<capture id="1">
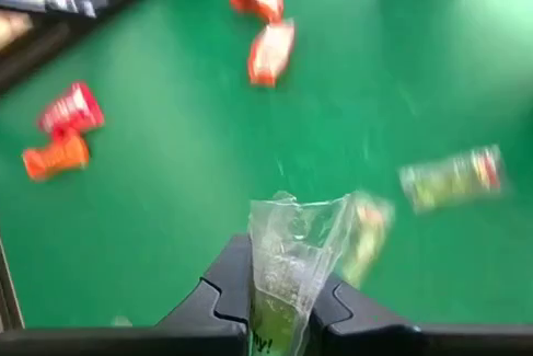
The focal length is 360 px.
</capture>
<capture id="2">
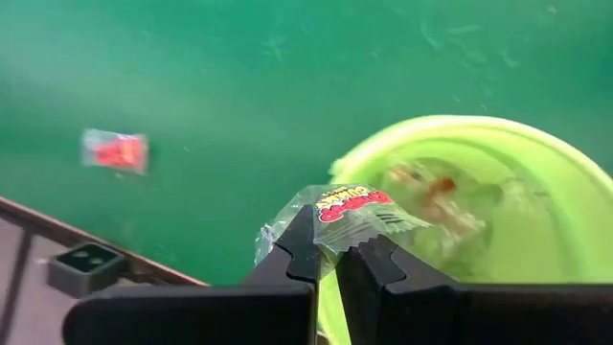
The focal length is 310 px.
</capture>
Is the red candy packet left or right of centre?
left

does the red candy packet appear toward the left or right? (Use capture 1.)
left

